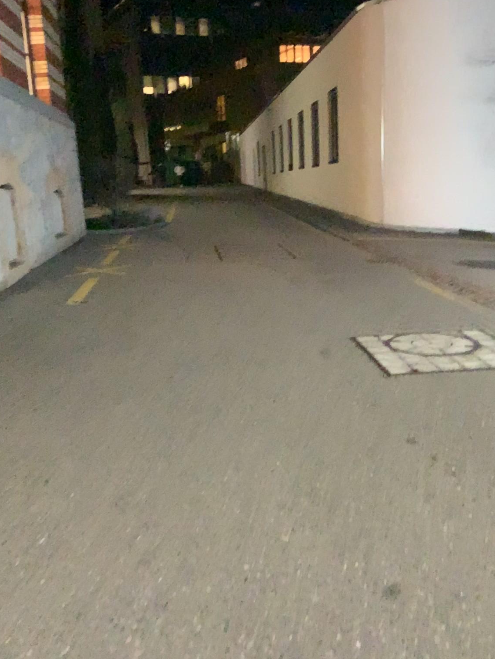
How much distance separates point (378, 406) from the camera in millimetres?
4133

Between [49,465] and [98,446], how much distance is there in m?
0.31

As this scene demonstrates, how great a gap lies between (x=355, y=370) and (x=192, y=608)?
8.97ft

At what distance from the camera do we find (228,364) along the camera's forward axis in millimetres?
4986

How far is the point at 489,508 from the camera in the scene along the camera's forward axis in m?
2.89

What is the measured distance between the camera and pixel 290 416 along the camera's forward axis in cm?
402

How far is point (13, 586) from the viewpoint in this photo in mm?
2449

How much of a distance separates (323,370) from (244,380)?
563mm

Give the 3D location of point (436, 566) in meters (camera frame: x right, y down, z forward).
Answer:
(0.68, 0.85, 2.49)

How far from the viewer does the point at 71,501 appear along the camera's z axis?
3053 millimetres

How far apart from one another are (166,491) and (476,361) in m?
2.54

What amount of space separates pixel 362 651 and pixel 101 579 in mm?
941

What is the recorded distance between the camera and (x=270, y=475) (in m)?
3.26

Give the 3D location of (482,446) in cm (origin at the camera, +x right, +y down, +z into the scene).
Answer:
(119, 59, 351)

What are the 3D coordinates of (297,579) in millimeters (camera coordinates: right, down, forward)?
(173, 876, 2426)

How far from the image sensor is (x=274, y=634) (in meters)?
2.15

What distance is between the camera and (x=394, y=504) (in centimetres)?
295
